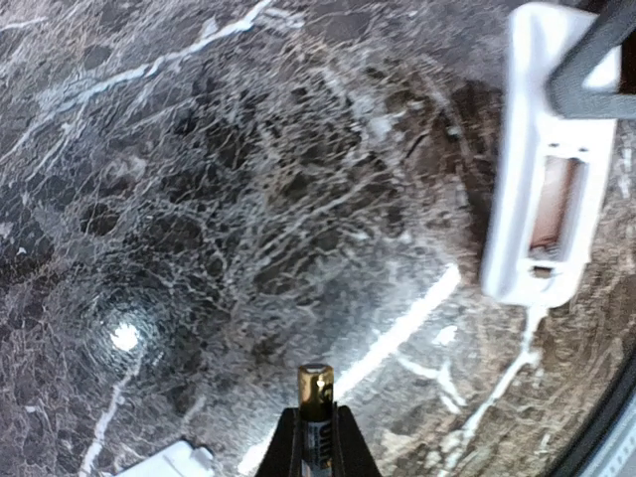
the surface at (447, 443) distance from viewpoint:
0.149 meters
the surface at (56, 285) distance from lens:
0.125 meters
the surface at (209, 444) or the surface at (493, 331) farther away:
The surface at (493, 331)
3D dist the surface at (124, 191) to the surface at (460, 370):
0.178 meters
